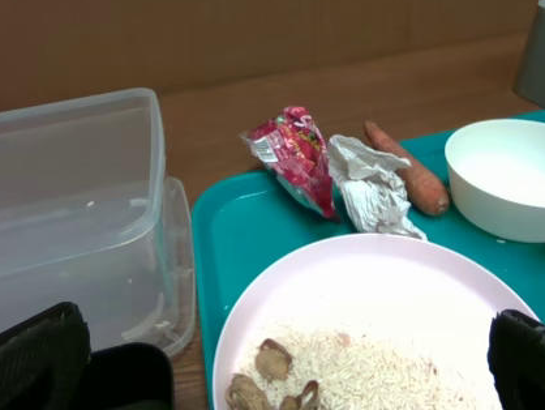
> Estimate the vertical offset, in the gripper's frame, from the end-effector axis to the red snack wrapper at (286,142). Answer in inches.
down 2.8 in
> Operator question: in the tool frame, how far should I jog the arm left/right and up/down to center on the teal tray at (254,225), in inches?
left 1.1 in, down 4.7 in
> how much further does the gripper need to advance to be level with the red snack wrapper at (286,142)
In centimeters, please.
29.2 cm
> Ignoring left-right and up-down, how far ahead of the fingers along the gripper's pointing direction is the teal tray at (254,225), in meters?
0.230 m
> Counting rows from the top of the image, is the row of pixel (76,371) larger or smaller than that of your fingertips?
larger
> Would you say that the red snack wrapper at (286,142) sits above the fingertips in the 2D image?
yes
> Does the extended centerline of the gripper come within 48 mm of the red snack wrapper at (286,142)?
no
